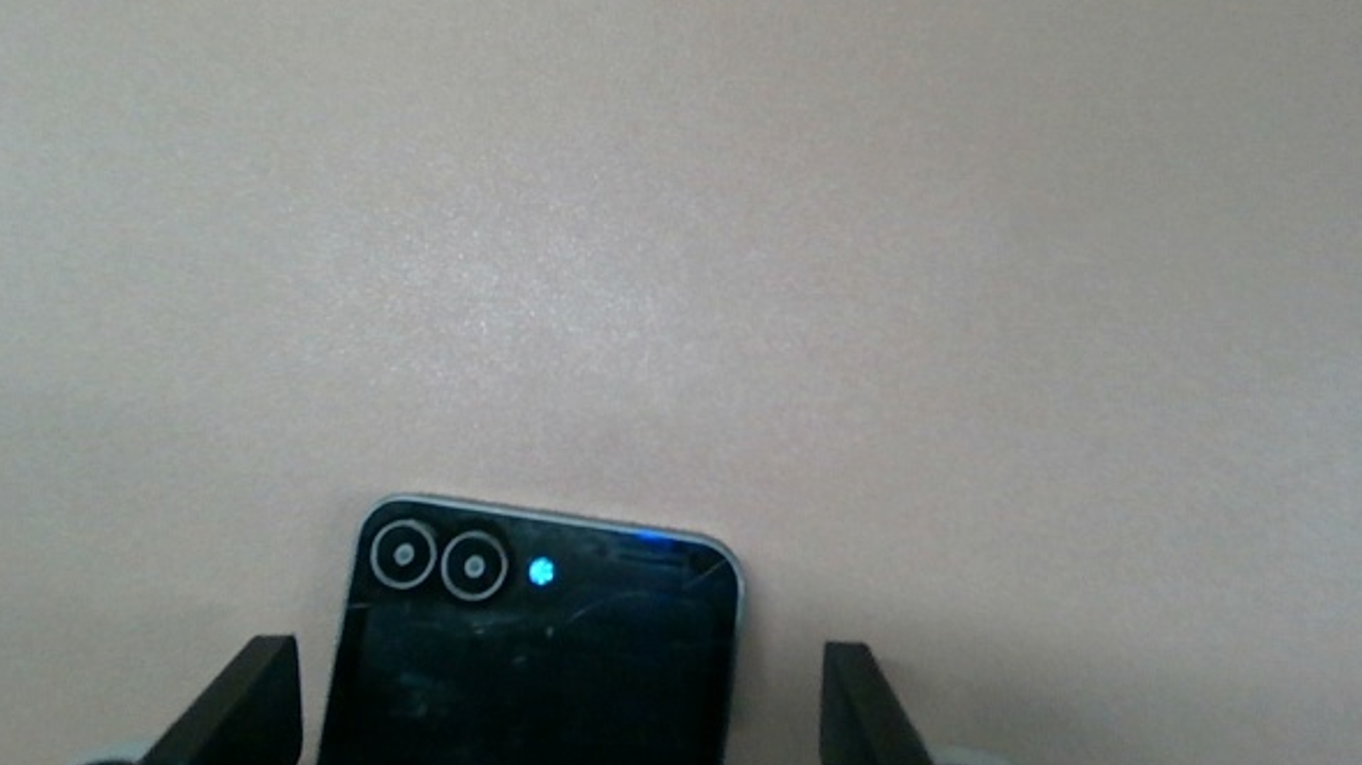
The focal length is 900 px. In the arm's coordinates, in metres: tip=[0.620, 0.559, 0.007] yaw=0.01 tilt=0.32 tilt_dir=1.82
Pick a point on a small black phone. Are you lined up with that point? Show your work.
Small black phone: pixel (521, 719)
Where the gripper would land: (569, 663)
Offset right in the image: about -0.009 m
Offset up in the image: about -0.010 m
Image right, in the arm's axes = (cos(yaw), sin(yaw)) = (cos(0.01), sin(0.01)) = (1.000, 0.010)
Image up, in the arm's axes = (-sin(yaw), cos(yaw)) = (-0.010, 1.000)
Move = offset right * image right + offset up * image up = -0.009 * (1.000, 0.010) + (-0.010) * (-0.010, 1.000) = (-0.009, -0.010) m
Goal = tip + move = (0.620, 0.559) + (-0.009, -0.010) = (0.611, 0.549) m
Length of the move = sqrt((-0.009)^2 + (-0.010)^2) = 0.013 m
Lined up (within 0.02 m)? 0.013 < 0.02, so yes
